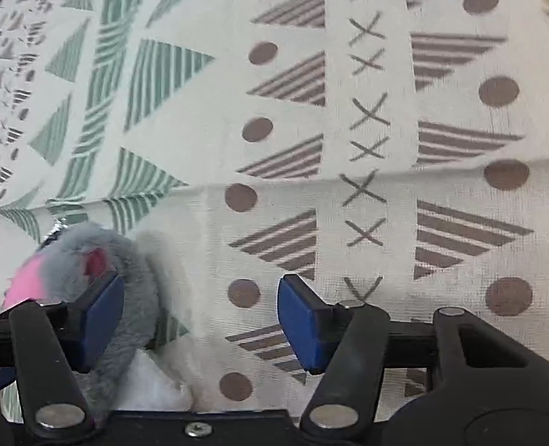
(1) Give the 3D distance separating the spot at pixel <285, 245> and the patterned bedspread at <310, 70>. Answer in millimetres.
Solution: 87 mm.
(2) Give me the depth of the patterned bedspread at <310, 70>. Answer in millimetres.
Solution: 224 mm.
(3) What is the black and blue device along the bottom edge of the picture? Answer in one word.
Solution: gripper
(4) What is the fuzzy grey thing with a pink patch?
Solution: a plush item
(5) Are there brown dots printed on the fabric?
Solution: Yes, the fabric has brown dots printed on it.
